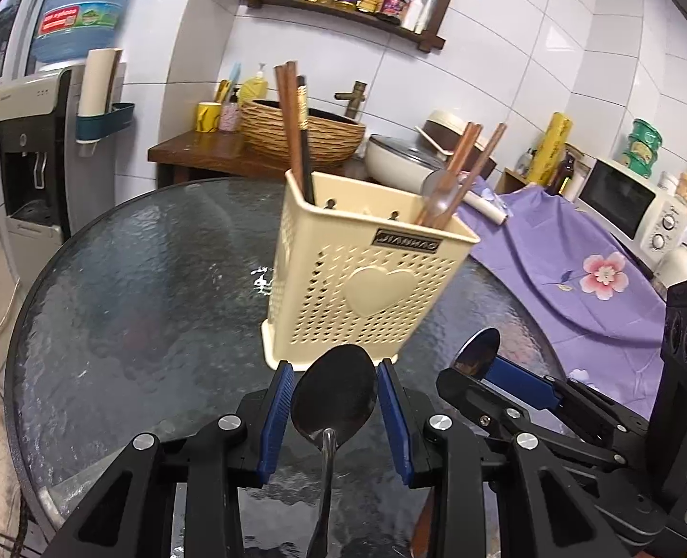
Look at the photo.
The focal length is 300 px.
Next, the distance between the all-metal spoon @ x=334, y=395 and the purple flowered cloth @ x=578, y=265. Report lengths in cm. Answer in JSON. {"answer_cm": 92.6}
Pixel x=533, y=170 from the cream perforated utensil holder @ x=362, y=280, distance in cm? Answer in JSON. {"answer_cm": 122.9}
please estimate depth for the wicker basket @ x=332, y=137
Report lengths in cm. Answer in JSON. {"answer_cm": 71.8}
How far into the scene is the cream perforated utensil holder @ x=362, y=280, counting from the camera in cm? Answer in JSON. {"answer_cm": 20.2}
What distance is the all-metal spoon @ x=334, y=395 from the camera at in cm? Answer in JSON. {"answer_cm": 11.5}
Tell me the distance from the viewpoint to the purple flowered cloth @ x=578, y=265. Report lengths in cm. Answer in JSON. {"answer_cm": 68.9}
